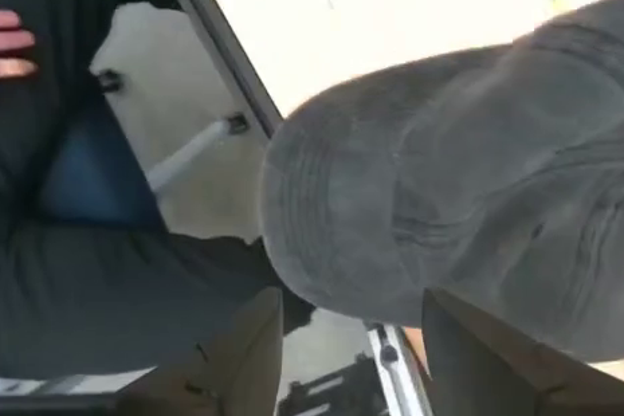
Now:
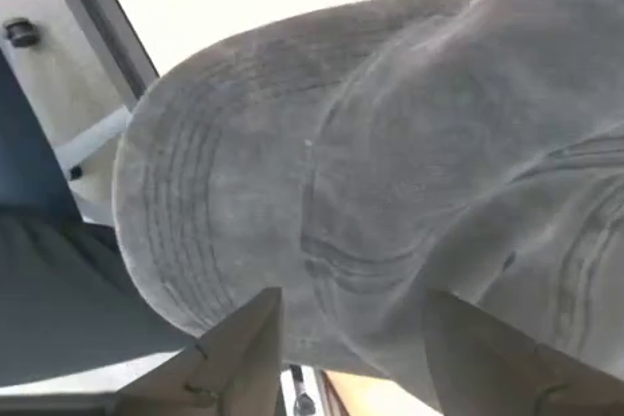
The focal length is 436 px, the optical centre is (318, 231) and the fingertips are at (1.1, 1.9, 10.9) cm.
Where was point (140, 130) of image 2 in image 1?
[277, 153]
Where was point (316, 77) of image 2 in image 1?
[397, 111]
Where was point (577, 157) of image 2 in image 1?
[583, 155]
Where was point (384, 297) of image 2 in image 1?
[451, 254]
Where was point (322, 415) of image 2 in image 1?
[403, 360]
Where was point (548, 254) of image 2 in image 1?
[569, 224]
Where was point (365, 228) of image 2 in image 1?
[437, 205]
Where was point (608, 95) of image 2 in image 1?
[591, 114]
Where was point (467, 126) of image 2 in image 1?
[502, 136]
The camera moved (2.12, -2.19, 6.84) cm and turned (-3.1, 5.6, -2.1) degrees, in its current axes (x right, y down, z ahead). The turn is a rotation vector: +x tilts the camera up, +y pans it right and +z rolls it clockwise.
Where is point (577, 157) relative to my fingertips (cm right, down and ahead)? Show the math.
Same point in image 1: (583, 155)
Lens distortion: small
Corrected for the turn = (583, 155) rotated by (3.1, -5.6, 2.1) degrees = (533, 144)
Parallax in x = 533 - 577 = -44 px
Pixels from centre = 533 - 318 = 215 px
Depth = (focal length * move right - pixels from centre * move ahead) / parallax = (436 * 2.12 - 215 * 6.84) / (-44) = (924.32 - 1470.6) / (-44) = -546.28 / (-44) = 12.4 cm
Right of the camera = (x - centre x) * depth / focal length = (577 - 318) * 12.4 / 436 = 7.4 cm
Down from the camera = (y - centre y) * depth / focal length = (157 - 231) * 12.4 / 436 = -2.1 cm
Offset = (right, down, depth) - fingertips = (7.4, -2.1, 12.4) - (1.1, 1.9, 10.9) = (6.3, -4.0, 1.5) cm
Between the fingers? no
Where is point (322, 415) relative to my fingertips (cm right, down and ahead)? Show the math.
Same point in image 1: (403, 360)
Lens distortion: small
Corrected for the turn = (403, 360) rotated by (3.1, -5.6, 2.1) degrees = (354, 335)
Parallax in y = 335 - 415 = -80 px
Pixels from centre = 335 - 231 = 104 px
Depth = (focal length * move down - pixels from centre * move ahead) / parallax = (436 * (-2.19) - 104 * 6.84) / (-80) = (-954.84 - 711.36) / (-80) = -1666.2 / (-80) = 20.8 cm
Right of the camera = (x - centre x) * depth / focal length = (322 - 318) * 20.8 / 436 = 0.2 cm
Down from the camera = (y - centre y) * depth / focal length = (415 - 231) * 20.8 / 436 = 8.8 cm
Offset = (right, down, depth) - fingertips = (0.2, 8.8, 20.8) - (1.1, 1.9, 10.9) = (-0.9, 6.9, 9.9) cm
Between the fingers? no
